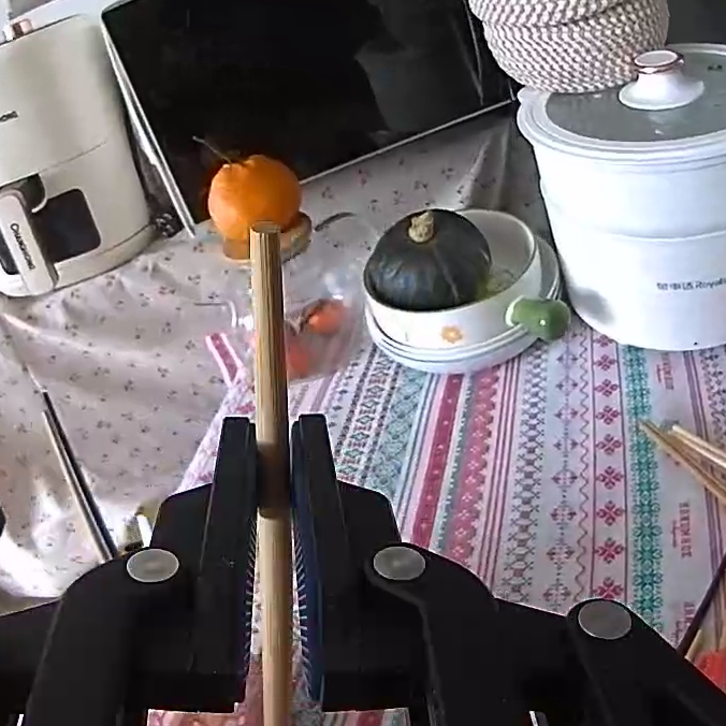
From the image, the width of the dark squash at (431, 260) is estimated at 100 millimetres.
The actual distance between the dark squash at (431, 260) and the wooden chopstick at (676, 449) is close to 237 millimetres.
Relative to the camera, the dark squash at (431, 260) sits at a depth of 510 millimetres.
